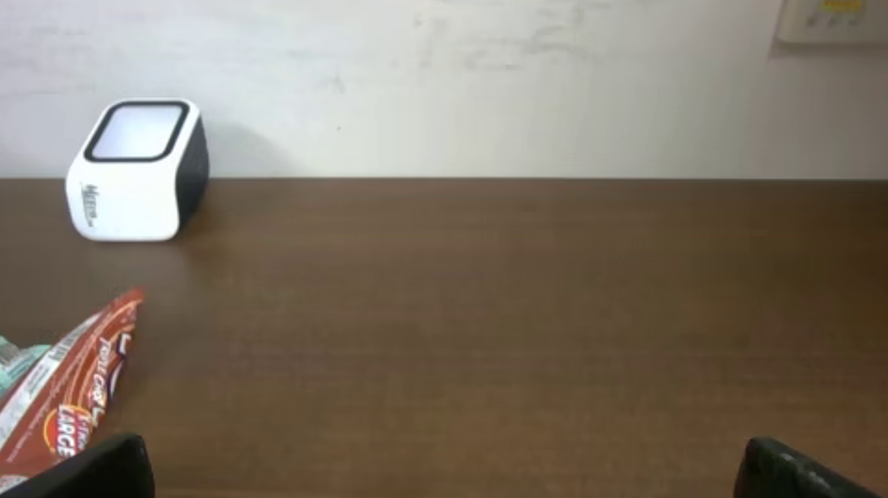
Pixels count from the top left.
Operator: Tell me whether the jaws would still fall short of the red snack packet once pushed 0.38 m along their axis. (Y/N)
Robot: N
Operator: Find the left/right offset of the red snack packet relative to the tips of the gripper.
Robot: left 0.205 m
